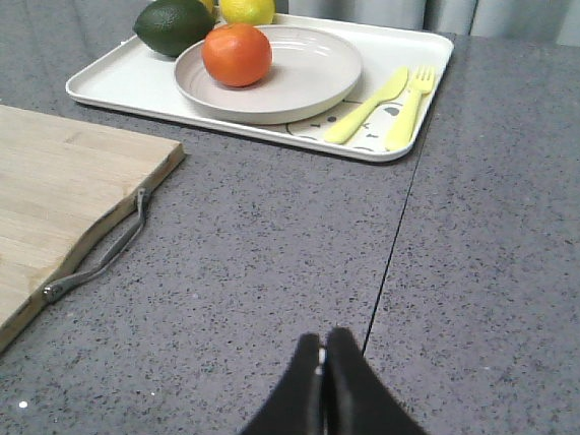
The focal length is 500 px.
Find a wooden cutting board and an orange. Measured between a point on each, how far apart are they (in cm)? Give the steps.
Wooden cutting board: at (73, 175), depth ≈ 41.7 cm
Orange: at (236, 53), depth ≈ 50.3 cm
Gap in the image plane ≈ 17.8 cm
Depth gap = 50.3 - 41.7 = 8.6 cm
Straight-line distance = sqrt(gap in the image plane^2 + depth gap^2) = sqrt(17.8^2 + 8.6^2) = 19.8 cm
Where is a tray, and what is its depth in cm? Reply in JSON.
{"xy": [132, 65], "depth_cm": 59.0}
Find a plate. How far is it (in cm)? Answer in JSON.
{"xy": [317, 65], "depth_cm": 58.2}
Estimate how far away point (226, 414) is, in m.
0.282
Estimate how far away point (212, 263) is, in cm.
36.3
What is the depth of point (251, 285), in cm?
34.8
